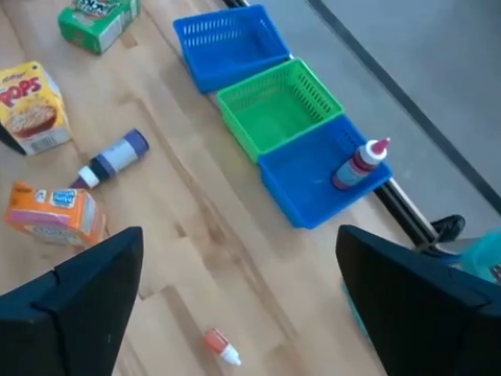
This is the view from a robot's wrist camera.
- Should the camera pan left to bring the red-capped bottle at column 370, row 155 to the centre of the shot?
(a) yes
(b) no
- (b) no
- If the wrist turned the camera away from the orange box at column 58, row 215, would it be turning right or left?
(a) left
(b) right
- (b) right
- To centre the orange box at column 58, row 215 in a zoomed-in view, which direction should the image itself be dragged, right or left?
(a) right
(b) left
- (a) right
